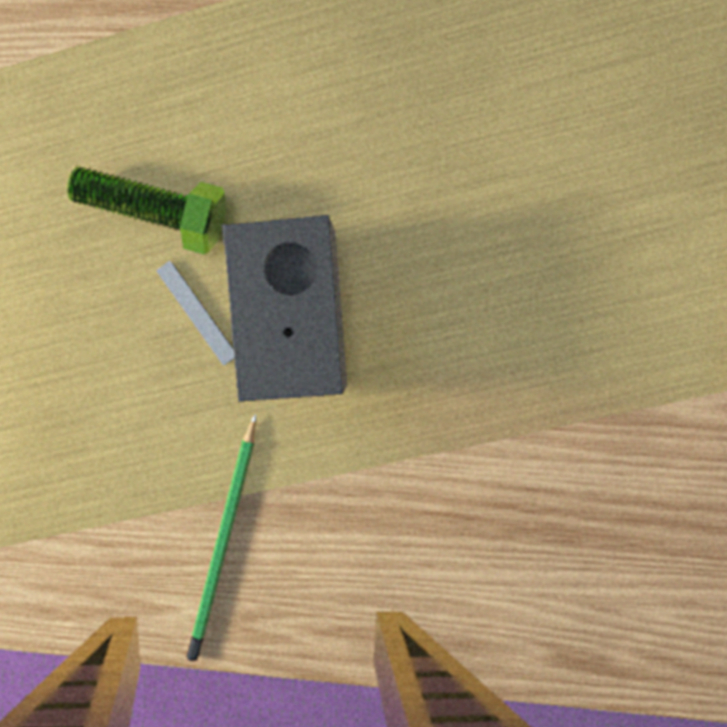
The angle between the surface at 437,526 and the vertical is 90°.
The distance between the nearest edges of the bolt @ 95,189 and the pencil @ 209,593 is 0.09 metres.
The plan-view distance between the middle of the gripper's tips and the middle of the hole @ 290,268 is 0.08 metres.
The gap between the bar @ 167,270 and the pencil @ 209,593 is 0.03 metres.
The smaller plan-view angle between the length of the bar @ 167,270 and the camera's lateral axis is 55°.
